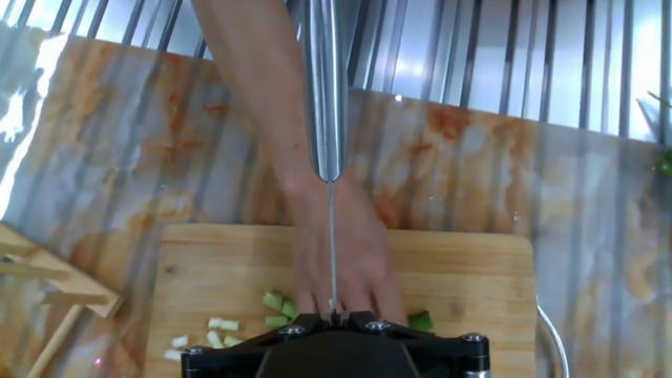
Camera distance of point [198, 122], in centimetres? 48.6 centimetres.
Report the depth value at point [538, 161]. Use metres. 0.471 metres.
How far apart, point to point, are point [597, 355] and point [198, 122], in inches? 17.2 inches.
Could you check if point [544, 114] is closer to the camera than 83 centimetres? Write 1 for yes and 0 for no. 1
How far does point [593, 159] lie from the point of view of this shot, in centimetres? 47.1 centimetres.
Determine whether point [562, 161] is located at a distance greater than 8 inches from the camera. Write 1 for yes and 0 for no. 1
